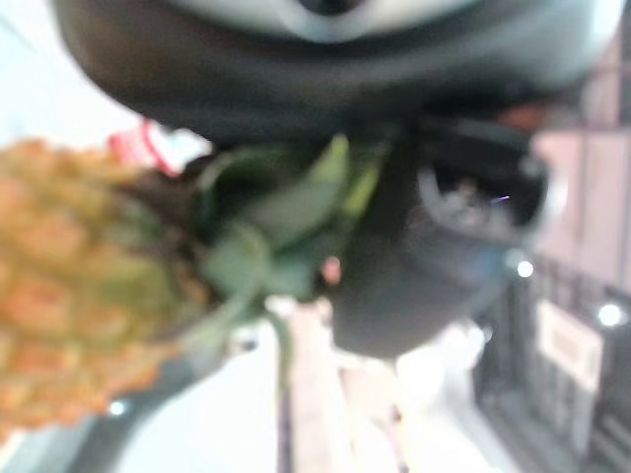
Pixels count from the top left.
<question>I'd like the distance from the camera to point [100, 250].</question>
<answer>0.089 meters</answer>
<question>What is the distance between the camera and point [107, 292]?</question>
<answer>0.089 meters</answer>
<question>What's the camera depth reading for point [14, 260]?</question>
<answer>0.080 meters</answer>
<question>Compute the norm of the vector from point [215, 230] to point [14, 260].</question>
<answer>0.053 meters</answer>
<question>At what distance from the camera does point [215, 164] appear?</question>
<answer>0.089 meters</answer>
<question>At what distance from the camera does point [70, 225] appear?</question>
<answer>0.087 meters</answer>
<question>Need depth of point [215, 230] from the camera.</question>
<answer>0.089 meters</answer>
